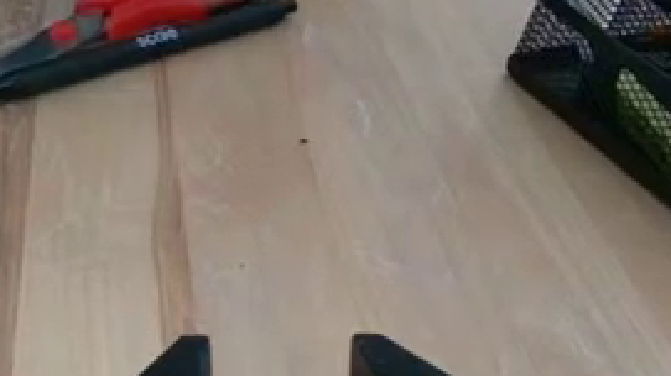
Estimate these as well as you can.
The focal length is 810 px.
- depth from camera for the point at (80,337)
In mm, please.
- The distance from the camera to the point at (80,337) is 198 millimeters.
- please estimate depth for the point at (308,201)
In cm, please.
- In camera coordinates, the point at (308,201) has a depth of 26.0 centimeters.
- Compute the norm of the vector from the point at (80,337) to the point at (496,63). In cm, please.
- distance from the point at (80,337) to the point at (496,63) is roughly 22.6 centimeters
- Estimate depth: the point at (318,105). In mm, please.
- From the lens, the point at (318,105) is about 303 millimeters away.
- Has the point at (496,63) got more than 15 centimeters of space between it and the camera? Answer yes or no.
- Yes.
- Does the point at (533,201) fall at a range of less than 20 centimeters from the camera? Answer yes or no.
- No.
